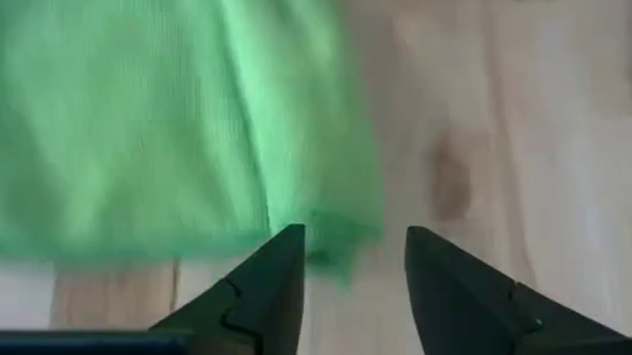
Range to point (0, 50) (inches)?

about 6.7in

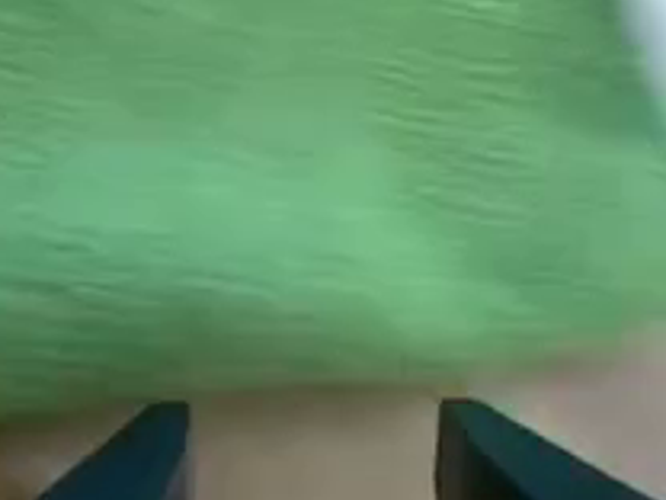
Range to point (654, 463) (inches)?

about 5.8in

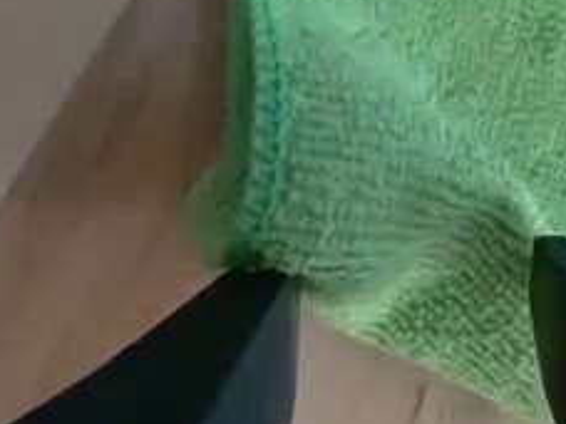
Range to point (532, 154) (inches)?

about 5.1in

